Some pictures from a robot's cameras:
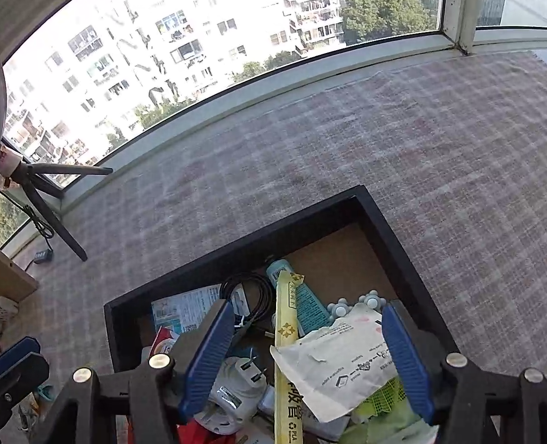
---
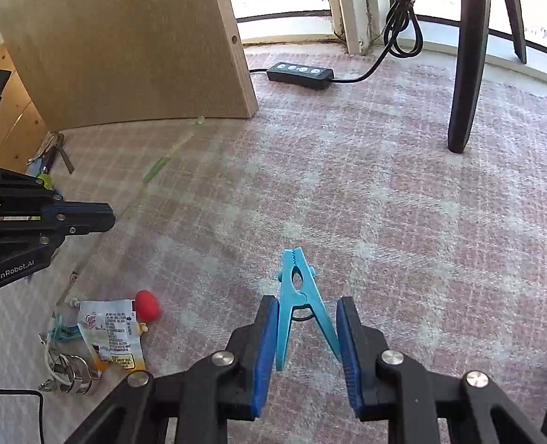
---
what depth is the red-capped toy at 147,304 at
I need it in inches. 7.0
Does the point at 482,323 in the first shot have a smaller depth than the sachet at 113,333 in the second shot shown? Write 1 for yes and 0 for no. 0
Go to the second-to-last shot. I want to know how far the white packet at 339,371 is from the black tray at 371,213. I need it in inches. 5.8
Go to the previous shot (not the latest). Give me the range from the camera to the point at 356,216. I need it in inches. 11.4
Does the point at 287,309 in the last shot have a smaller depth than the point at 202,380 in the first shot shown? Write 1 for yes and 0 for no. 0
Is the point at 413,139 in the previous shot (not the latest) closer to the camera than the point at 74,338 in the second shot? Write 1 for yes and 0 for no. 0
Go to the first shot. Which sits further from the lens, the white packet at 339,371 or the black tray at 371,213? black tray
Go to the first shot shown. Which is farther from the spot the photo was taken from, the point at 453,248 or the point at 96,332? point at 96,332
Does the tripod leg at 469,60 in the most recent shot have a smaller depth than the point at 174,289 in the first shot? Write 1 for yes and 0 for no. 1
